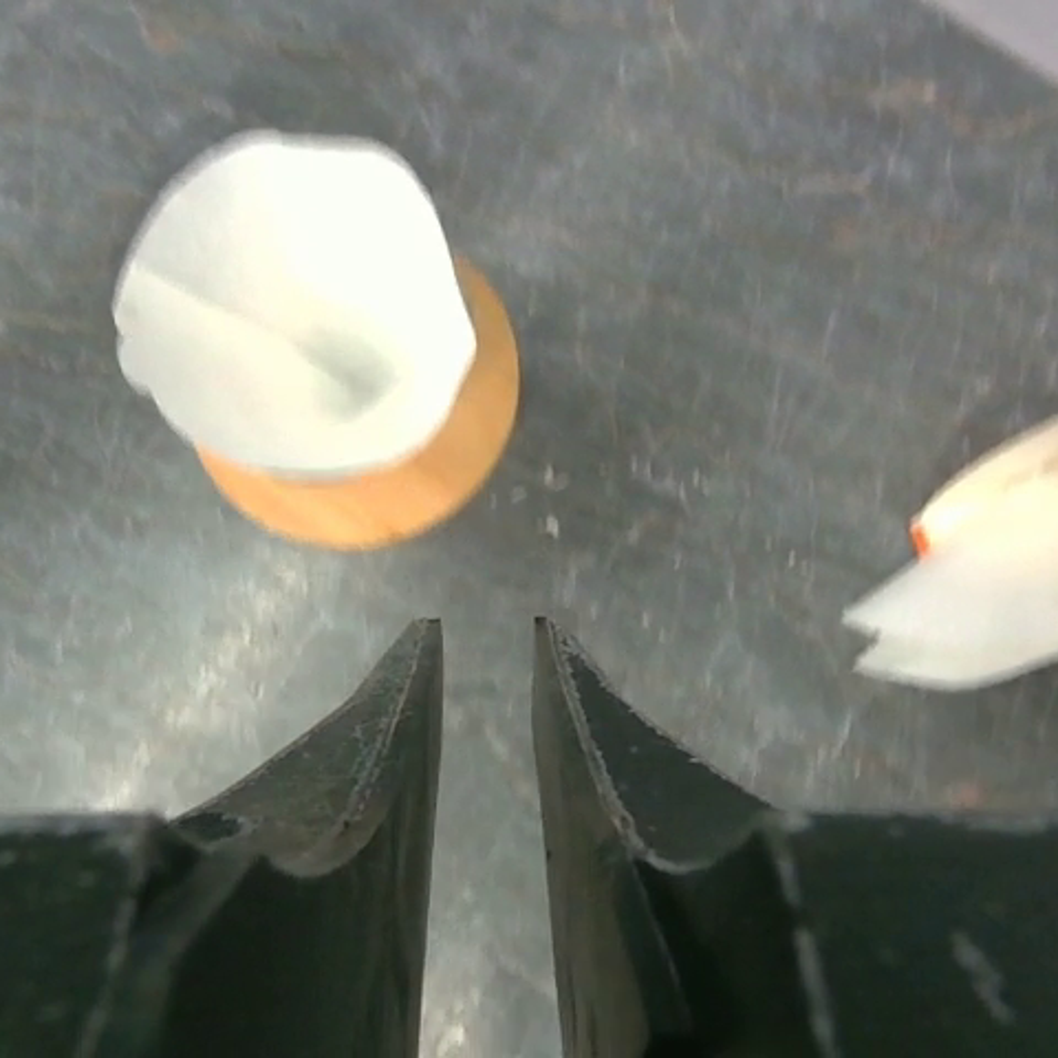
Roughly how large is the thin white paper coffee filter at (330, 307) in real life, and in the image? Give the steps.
Actual size ≈ 10.1 cm
Opposite edges: (116, 292), (468, 317)
Apparent size = √((468 - 116)² + (317 - 292)²) = 353 px
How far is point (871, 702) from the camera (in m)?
0.452
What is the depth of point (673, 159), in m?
0.501
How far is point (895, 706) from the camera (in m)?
0.451
